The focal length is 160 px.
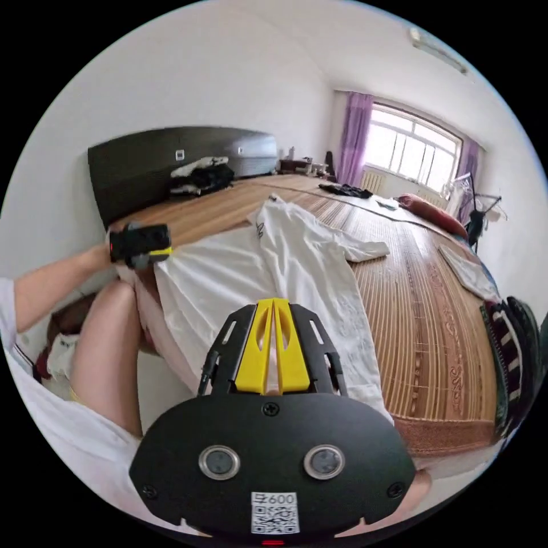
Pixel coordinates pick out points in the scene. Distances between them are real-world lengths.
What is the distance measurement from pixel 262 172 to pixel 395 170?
3838 mm

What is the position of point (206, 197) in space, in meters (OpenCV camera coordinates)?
(-0.457, -0.576, 0.963)

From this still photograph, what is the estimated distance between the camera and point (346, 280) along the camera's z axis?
41.6cm

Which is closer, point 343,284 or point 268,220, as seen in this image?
point 343,284

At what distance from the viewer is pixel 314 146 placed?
9.800ft

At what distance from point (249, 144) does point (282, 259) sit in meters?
2.076

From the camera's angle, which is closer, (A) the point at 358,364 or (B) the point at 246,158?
(A) the point at 358,364

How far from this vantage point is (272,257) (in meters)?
0.477

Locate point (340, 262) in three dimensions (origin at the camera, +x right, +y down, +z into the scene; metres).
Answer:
(0.209, -0.061, 0.477)

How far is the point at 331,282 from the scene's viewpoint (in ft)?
1.340

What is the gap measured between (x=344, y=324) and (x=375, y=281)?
205mm

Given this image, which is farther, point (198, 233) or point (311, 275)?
point (198, 233)

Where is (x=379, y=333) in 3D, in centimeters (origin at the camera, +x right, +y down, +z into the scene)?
(23.3, 11.2, 29.8)

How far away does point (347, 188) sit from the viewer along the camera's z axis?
1.366 m

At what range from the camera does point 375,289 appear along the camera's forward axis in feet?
1.304

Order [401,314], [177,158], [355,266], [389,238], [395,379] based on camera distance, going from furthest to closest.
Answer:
[177,158] > [389,238] > [355,266] > [401,314] > [395,379]

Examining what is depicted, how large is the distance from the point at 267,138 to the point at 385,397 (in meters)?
2.813

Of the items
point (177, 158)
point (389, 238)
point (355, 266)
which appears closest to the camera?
point (355, 266)

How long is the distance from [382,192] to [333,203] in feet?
13.478

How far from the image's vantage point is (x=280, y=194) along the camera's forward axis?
1039 mm

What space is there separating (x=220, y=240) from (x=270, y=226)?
0.634 ft

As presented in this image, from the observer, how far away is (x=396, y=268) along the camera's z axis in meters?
0.476

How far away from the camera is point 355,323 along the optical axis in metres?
0.316
